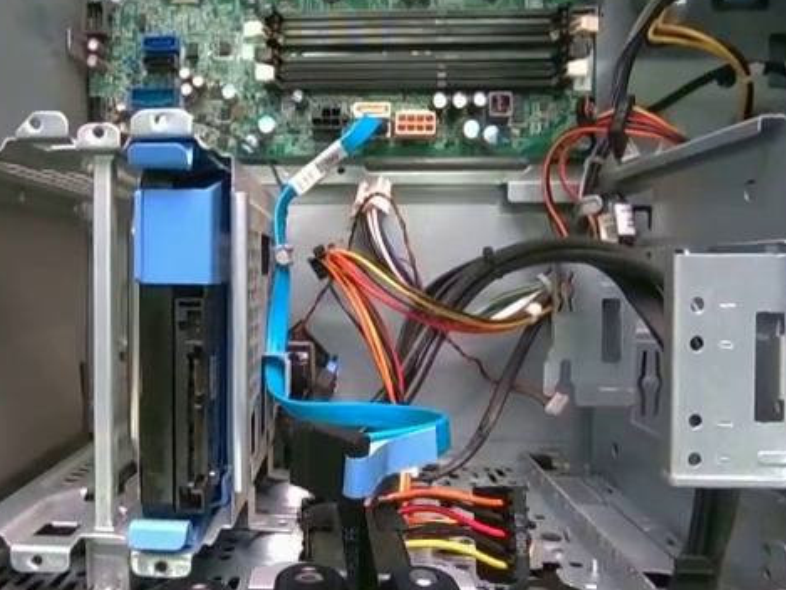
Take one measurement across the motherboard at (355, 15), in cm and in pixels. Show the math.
Physical size ≈ 24.1 cm
Edges: (87, 15), (594, 15)
Size in the image = 594 - 87 = 507 px
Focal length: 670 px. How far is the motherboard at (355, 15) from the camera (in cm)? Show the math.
Distance = focal length × physical size / size in the image = 670 × 24.1 / 507 = 31.8 cm
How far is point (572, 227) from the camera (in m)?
0.318
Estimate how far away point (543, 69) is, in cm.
31.2
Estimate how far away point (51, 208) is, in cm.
30.0
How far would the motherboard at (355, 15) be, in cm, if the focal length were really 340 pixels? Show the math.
Distance = focal length × physical size / size in the image = 340 × 24.1 / 507 = 16.2 cm
